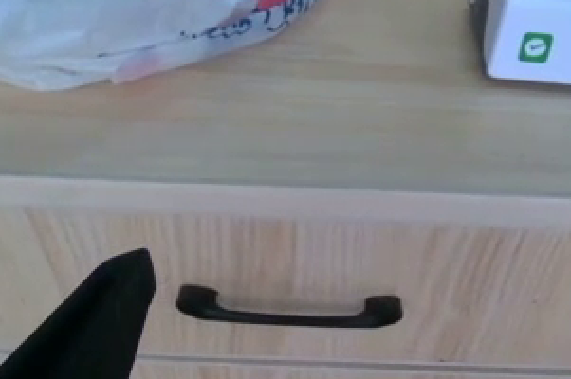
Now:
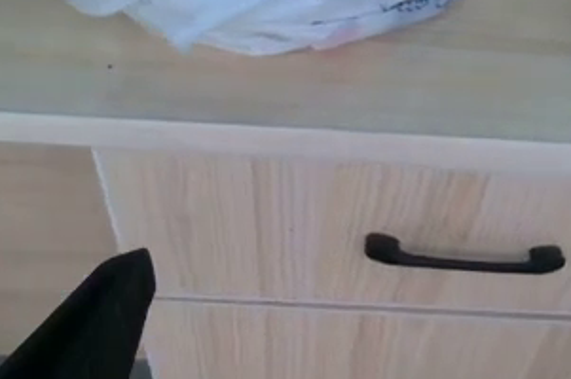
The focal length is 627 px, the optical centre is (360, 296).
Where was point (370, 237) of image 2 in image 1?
[184, 290]
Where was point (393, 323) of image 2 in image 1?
[239, 373]
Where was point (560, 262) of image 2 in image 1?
[397, 314]
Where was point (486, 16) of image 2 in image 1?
[330, 38]
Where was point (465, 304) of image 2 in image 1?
[311, 354]
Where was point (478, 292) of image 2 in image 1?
[322, 343]
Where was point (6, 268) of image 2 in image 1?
out of view
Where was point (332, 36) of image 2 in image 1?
[128, 69]
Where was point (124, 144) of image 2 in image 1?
out of view
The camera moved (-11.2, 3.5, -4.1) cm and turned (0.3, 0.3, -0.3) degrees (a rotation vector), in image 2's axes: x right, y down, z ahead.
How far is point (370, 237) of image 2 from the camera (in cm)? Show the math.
Same point in image 1: (184, 290)
Lens distortion: small
With the camera's turn undone = (184, 290) rotated by (-0.3, -0.3, 0.3) degrees = (180, 292)
Parallax in x = 180 - 370 = -190 px
Pixels from centre = 180 - 360 = -180 px
Depth = (focal length · move right - pixels from centre · move ahead) / parallax = (627 · (-11.2) - (-180) · (-4.1)) / (-190) = (-7022.4 - 738) / (-190) = -7760.4 / (-190) = 40.8 cm
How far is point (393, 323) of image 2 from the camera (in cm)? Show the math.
Same point in image 1: (239, 373)
Lens distortion: small
With the camera's turn undone = (239, 373) rotated by (-0.3, -0.3, 0.3) degrees = (235, 376)
Parallax in x = 235 - 393 = -158 px
Pixels from centre = 235 - 360 = -125 px
Depth = (focal length · move right - pixels from centre · move ahead) / parallax = (627 · (-11.2) - (-125) · (-4.1)) / (-158) = (-7022.4 - 512.5) / (-158) = -7534.9 / (-158) = 47.7 cm
